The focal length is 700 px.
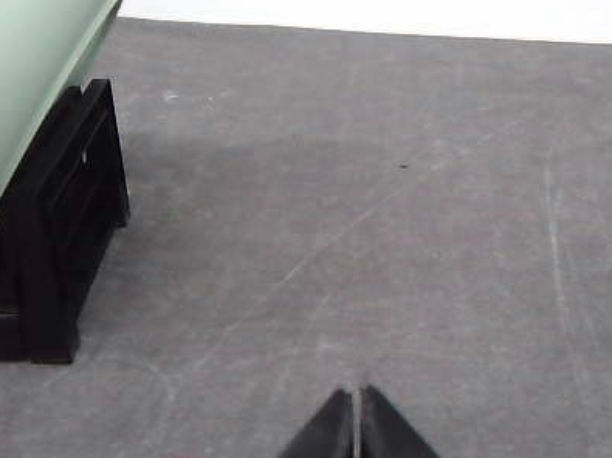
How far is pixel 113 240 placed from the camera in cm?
37.2

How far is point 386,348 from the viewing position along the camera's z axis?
30.4 centimetres

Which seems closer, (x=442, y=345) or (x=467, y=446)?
(x=467, y=446)

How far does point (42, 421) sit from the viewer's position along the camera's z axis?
0.882 feet

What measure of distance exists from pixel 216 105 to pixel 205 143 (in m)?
0.064

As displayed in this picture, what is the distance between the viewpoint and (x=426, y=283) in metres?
0.345

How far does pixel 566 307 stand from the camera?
1.088 feet

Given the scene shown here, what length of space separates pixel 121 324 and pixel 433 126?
0.284 metres

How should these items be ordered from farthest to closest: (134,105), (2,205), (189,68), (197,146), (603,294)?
1. (189,68)
2. (134,105)
3. (197,146)
4. (603,294)
5. (2,205)

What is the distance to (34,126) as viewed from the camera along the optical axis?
242 millimetres

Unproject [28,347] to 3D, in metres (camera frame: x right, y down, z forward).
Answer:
(-0.111, 0.048, 0.291)

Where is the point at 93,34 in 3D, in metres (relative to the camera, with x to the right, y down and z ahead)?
(-0.075, -0.069, 0.258)

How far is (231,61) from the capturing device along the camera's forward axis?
0.608 metres

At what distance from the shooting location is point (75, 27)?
23.8 cm

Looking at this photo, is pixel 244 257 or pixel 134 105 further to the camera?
pixel 134 105

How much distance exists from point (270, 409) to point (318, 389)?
0.022 metres

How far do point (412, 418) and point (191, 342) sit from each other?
0.332ft

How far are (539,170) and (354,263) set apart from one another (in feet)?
0.552

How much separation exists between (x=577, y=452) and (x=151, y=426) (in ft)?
0.527

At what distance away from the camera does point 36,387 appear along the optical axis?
0.283 metres

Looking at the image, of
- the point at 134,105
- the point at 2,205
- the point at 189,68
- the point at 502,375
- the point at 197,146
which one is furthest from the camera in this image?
the point at 189,68

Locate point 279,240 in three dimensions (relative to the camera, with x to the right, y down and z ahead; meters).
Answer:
(-0.014, 0.006, 0.375)
